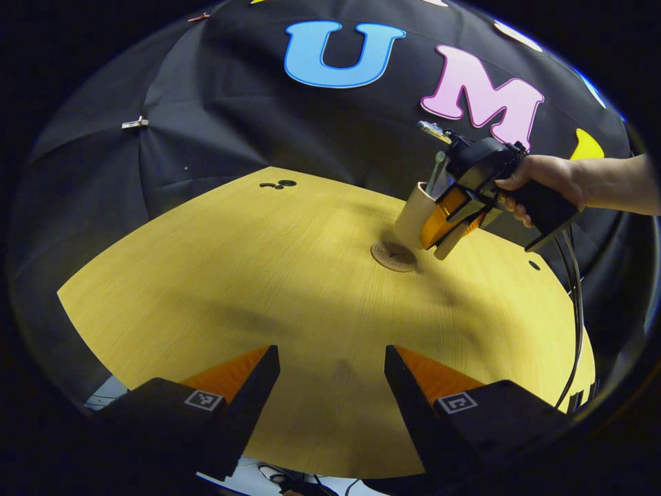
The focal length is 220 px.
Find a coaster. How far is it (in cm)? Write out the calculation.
Location: (393, 257)
Opposite edges: (371, 247), (416, 265)
Size in pixels = sqrt((416 - 371)**2 + (265 - 247)**2) = 48 px
True size ~ 8.8 cm
Distance = focal length * true size / size in pixels = 220 * 8.8 / 48 = 40.3 cm
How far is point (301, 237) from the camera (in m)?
0.37
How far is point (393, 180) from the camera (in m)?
0.62
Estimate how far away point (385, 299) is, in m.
0.29
